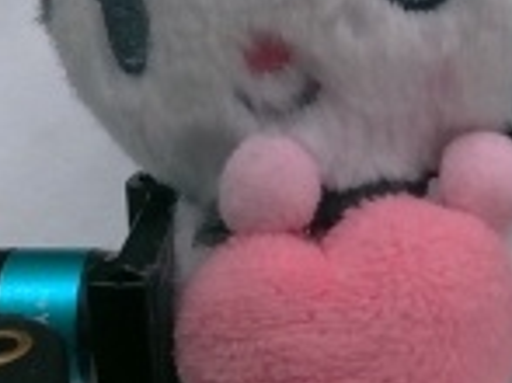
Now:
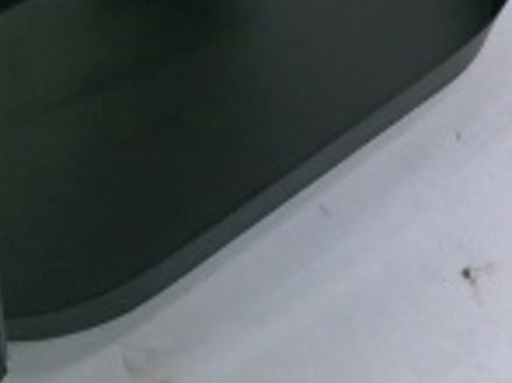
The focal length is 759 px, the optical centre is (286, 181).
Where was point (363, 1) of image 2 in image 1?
out of view
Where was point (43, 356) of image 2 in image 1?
out of view
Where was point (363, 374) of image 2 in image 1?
[52, 110]
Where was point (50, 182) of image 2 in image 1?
out of view
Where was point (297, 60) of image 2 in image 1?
out of view
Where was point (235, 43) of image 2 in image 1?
out of view
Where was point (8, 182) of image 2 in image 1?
out of view
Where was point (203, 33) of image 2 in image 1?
out of view
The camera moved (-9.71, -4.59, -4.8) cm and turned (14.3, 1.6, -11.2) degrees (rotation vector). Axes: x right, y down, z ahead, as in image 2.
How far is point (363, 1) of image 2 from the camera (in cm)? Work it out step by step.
In image 1: out of view, so can't triangulate
Depth by eye ≈ 32.3 cm
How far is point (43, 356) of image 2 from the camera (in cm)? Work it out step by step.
In image 1: out of view, so can't triangulate
Depth by eye ≈ 24.7 cm
